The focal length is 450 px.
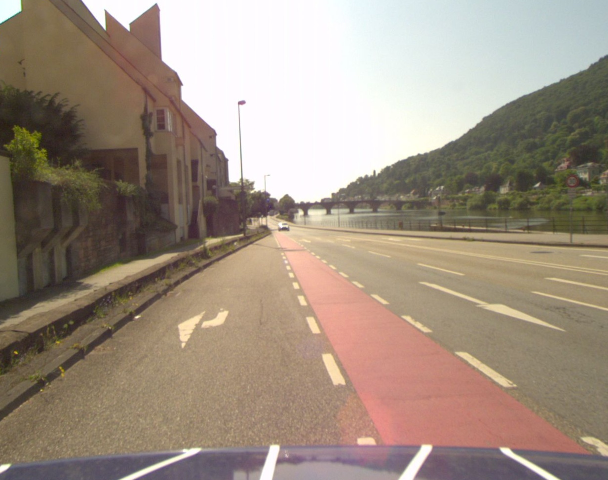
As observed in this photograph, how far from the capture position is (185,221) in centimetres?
3191

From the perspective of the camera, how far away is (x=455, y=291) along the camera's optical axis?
10.3 meters

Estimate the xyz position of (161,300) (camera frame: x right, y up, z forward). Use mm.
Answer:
(-3037, -1271, 9320)

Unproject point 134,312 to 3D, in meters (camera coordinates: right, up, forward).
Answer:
(-3.08, -1.29, 7.92)

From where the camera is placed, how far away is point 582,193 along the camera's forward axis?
70.8ft

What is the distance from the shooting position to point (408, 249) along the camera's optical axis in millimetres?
23463

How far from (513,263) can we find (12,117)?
2258 cm

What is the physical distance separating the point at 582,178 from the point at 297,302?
719 inches

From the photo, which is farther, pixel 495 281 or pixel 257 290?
pixel 495 281

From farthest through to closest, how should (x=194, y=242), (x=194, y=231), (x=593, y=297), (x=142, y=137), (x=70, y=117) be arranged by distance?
(x=194, y=231), (x=194, y=242), (x=142, y=137), (x=70, y=117), (x=593, y=297)

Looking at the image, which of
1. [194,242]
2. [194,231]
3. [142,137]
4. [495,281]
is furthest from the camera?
[194,231]

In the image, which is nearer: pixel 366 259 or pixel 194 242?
pixel 366 259

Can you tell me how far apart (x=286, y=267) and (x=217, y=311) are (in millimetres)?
7008

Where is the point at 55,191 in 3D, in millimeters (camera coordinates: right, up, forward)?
(-5821, 1128, 10013)

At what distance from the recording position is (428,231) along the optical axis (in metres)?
42.5

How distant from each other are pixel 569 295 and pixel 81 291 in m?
10.6

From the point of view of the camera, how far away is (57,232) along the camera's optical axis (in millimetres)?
9993

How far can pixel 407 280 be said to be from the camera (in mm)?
11985

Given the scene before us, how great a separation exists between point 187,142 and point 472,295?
1164 inches

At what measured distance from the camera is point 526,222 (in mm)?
30324

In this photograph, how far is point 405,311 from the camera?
8145 mm

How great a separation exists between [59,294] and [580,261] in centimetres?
1618

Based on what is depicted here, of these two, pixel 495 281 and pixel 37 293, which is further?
pixel 495 281
